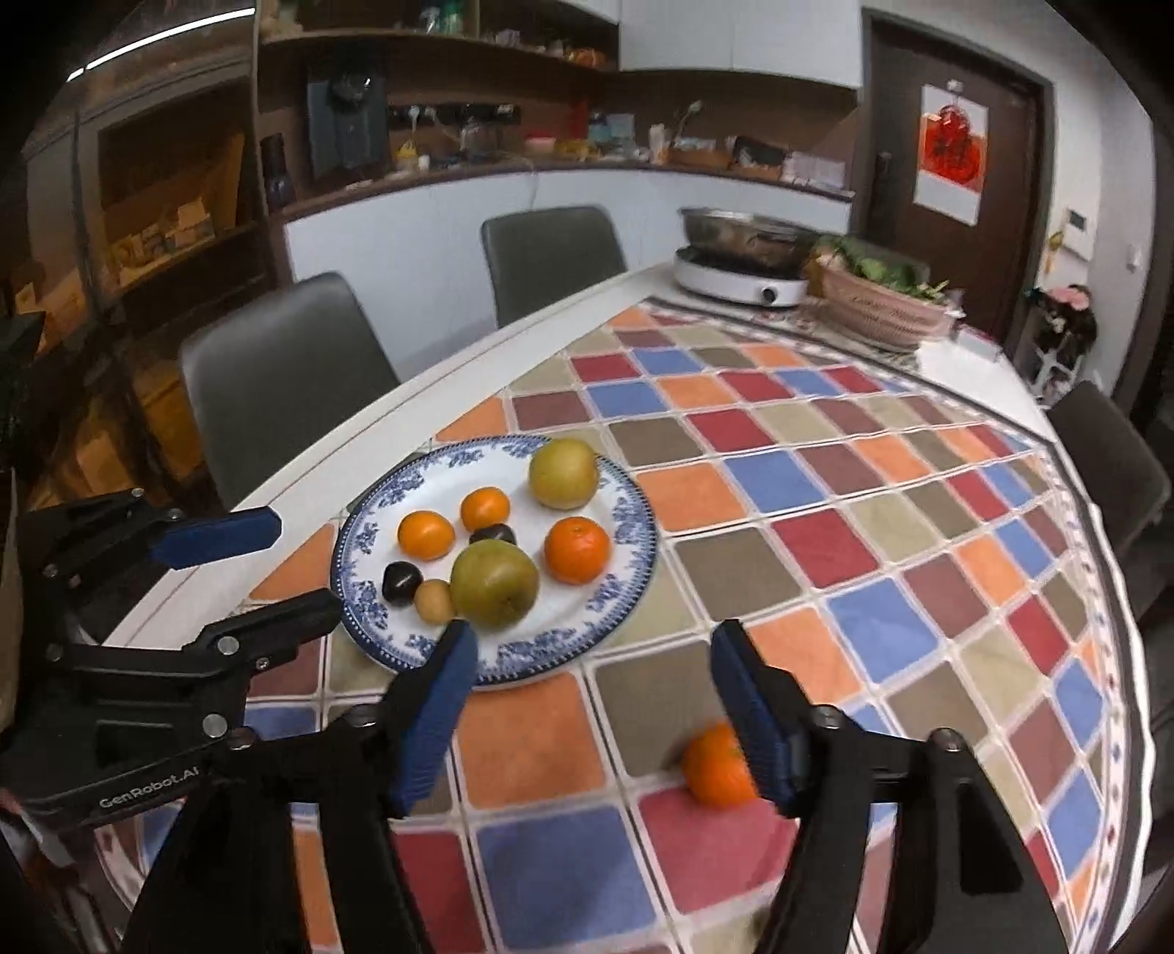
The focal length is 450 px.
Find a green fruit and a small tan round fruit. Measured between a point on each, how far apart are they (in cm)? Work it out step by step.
Green fruit: at (495, 577), depth ~ 22.4 cm
Small tan round fruit: at (434, 601), depth ~ 23.6 cm
Difference in the image plane ~ 4.2 cm
Depth difference = 23.6 - 22.4 = 1.2 cm
Straight-line distance = sqrt(difference in the image plane**2 + depth difference**2) = sqrt(4.2**2 + 1.2**2) = 4.4 cm
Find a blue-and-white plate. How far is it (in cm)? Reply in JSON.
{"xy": [569, 621], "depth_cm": 24.5}
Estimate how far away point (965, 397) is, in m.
0.495
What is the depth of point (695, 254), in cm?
71.4
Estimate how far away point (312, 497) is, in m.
0.334
